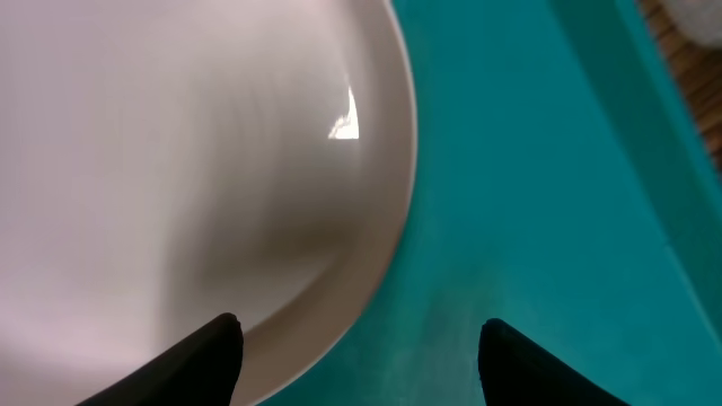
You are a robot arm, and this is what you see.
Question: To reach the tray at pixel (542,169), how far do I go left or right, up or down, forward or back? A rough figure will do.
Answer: Right 67 mm, up 24 mm and forward 55 mm

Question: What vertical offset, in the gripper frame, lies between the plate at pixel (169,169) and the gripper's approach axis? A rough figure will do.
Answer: Up 29 mm

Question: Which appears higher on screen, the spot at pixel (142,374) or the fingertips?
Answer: The fingertips

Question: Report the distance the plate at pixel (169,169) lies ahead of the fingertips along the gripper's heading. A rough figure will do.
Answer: 44 mm

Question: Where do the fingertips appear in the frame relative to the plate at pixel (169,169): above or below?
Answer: Below

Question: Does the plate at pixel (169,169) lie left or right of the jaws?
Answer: Left

